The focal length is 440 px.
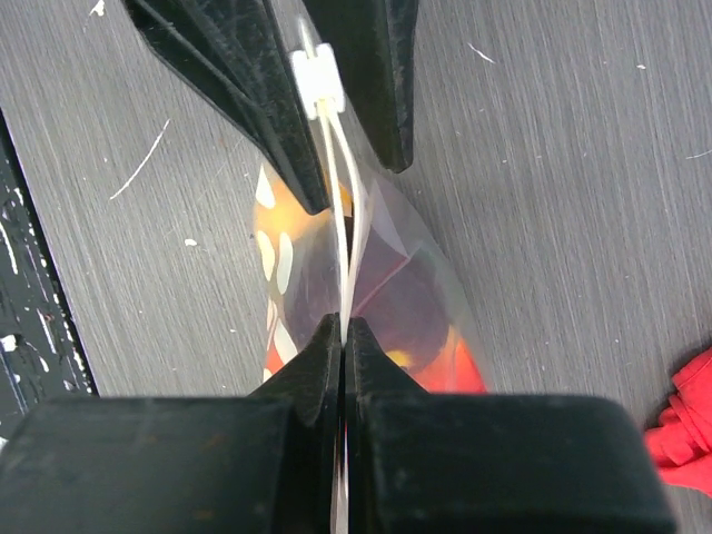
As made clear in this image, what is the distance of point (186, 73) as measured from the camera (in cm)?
13.3

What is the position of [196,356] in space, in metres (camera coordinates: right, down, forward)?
(-0.129, 0.071, 0.367)

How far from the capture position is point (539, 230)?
0.348 metres

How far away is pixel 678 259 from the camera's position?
35.0cm

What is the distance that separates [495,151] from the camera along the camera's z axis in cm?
34.0

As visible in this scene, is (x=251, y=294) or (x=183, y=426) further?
(x=251, y=294)

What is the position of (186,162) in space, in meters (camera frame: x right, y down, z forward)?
(-0.130, -0.087, 0.345)

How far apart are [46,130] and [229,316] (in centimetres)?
20.6

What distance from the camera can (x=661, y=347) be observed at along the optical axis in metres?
0.360

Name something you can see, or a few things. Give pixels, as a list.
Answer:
- zipper (336, 167)

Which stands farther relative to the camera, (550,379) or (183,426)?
(550,379)

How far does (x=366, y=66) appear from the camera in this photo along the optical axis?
12.5 cm

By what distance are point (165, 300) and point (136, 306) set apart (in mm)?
25

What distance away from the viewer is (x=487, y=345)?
1.188 ft

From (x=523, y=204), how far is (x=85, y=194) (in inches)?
13.84

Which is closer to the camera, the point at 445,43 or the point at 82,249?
the point at 445,43

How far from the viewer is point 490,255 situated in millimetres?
352

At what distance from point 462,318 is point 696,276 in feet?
0.635
